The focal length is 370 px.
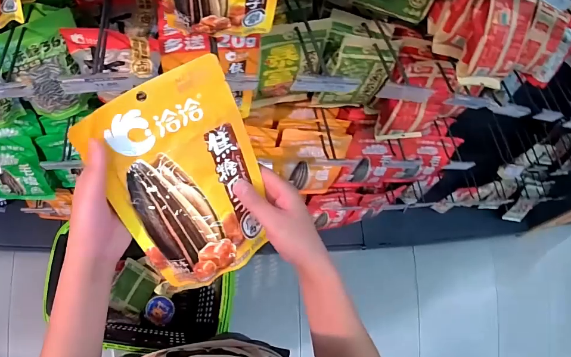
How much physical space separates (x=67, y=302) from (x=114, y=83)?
30.0 cm

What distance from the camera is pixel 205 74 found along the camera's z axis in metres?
0.320

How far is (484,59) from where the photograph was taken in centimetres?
50.0

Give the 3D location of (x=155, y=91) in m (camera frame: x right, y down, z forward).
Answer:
(-0.113, -0.080, 0.309)

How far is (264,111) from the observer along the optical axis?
890 millimetres

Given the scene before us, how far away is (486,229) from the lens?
1.644 metres

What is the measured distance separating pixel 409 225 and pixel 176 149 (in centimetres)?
138.6

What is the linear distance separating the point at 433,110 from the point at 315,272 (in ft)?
1.930

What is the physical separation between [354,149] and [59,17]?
0.738m

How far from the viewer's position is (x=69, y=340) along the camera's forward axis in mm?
292

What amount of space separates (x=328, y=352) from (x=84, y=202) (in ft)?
1.099

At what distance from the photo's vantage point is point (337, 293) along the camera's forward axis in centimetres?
39.9

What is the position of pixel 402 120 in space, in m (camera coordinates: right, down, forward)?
(0.267, -0.124, 0.779)

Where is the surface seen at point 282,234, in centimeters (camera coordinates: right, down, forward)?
(-0.2, 5.6, 37.6)

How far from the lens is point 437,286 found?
1.548 m

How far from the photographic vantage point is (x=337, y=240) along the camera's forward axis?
4.911ft

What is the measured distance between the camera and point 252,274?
1395 millimetres
